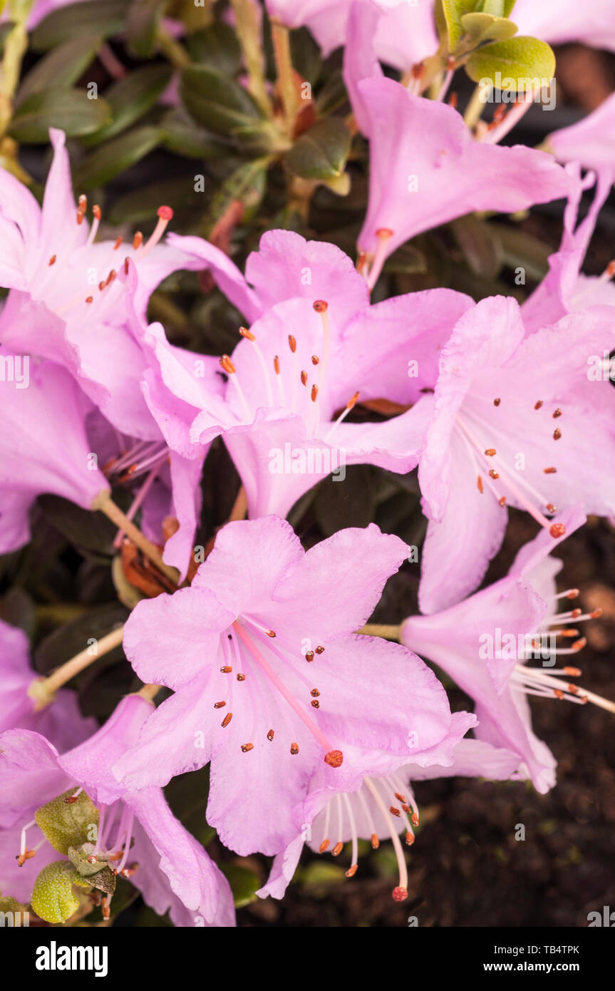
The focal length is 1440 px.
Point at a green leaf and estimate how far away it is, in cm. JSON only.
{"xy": [58, 115], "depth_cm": 26.4}
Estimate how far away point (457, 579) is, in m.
0.219
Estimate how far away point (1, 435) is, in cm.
21.8
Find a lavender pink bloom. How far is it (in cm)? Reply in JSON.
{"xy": [279, 680], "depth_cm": 20.3}
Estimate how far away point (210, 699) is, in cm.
20.0
